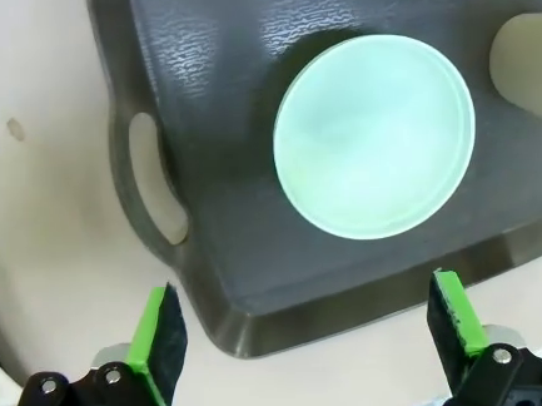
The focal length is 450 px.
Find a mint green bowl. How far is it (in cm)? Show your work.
Position in the image: (376, 124)
Edge pixels: (373, 35), (373, 238)
Apparent size = 238 − 35 = 203 px
Physical size ≈ 11.2 cm
Depth = focal length × physical size / apparent size = 450 × 11.2 / 203 = 24.8 cm
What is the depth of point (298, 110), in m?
0.24
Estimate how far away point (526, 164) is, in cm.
33.5
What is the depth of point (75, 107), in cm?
24.5
